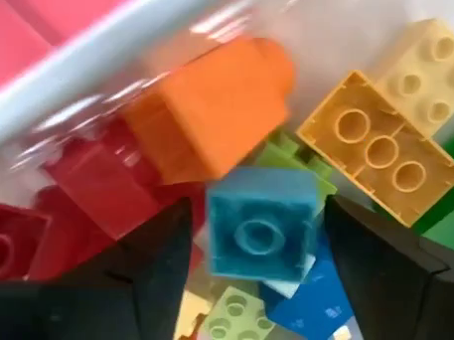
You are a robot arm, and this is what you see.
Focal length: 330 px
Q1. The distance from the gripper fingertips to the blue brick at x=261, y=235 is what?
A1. approx 0.9 centimetres

